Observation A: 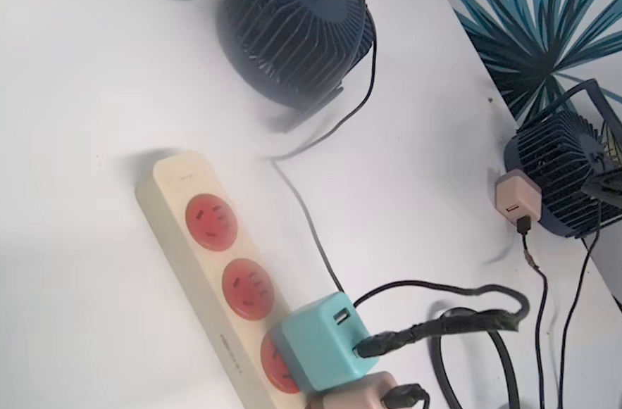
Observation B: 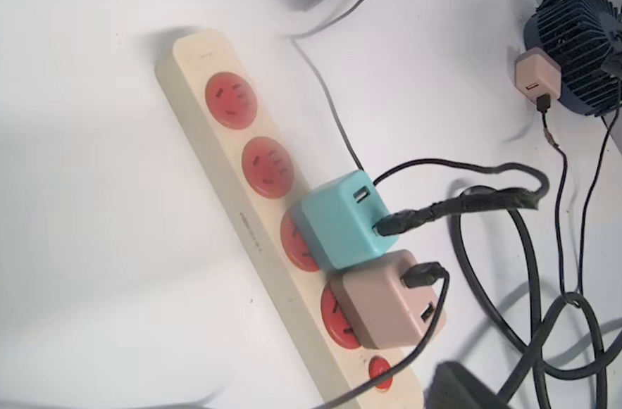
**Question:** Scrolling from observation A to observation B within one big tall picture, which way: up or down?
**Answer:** Down.

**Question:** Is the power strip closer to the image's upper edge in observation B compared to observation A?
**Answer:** Yes.

